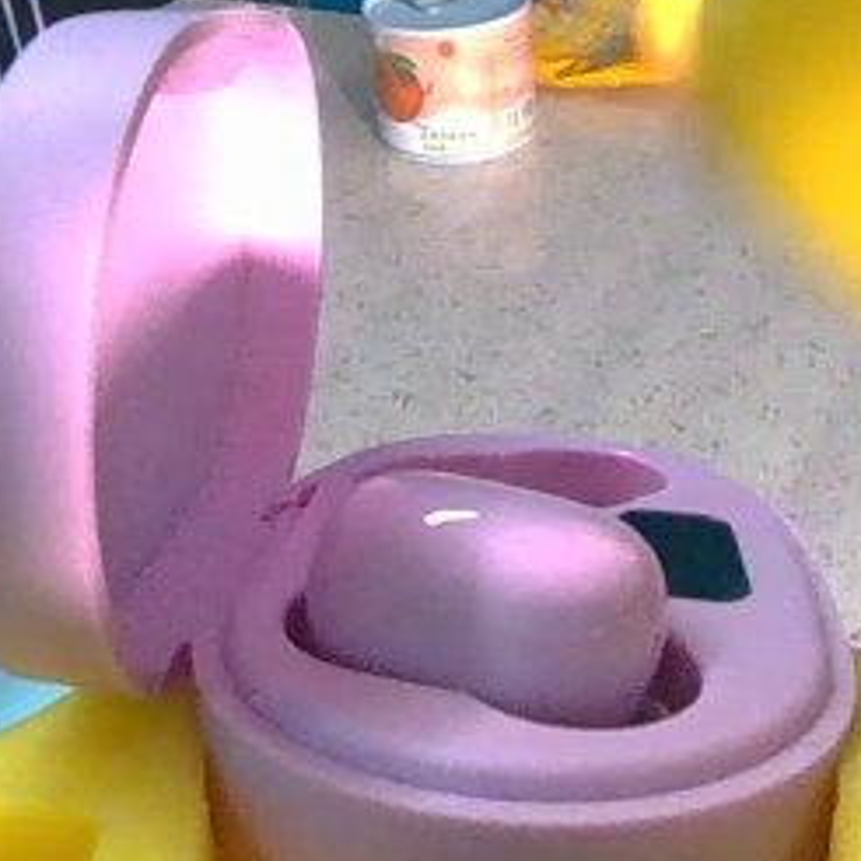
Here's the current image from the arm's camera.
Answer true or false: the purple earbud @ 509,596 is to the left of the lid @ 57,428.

false

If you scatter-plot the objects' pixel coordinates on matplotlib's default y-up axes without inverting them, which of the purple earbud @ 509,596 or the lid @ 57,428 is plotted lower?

the lid

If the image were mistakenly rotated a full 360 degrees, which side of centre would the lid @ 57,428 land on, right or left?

left

